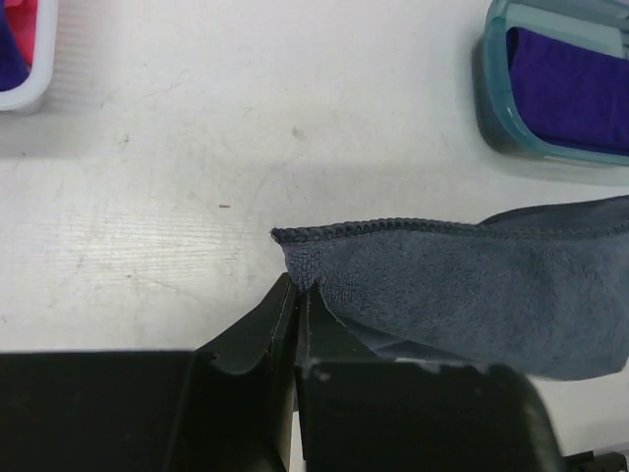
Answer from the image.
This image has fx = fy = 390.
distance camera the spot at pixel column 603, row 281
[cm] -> 18.1 cm
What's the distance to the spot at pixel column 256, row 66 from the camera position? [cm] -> 47.1 cm
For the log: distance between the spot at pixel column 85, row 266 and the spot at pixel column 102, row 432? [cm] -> 41.6 cm
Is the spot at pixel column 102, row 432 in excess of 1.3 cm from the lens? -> yes
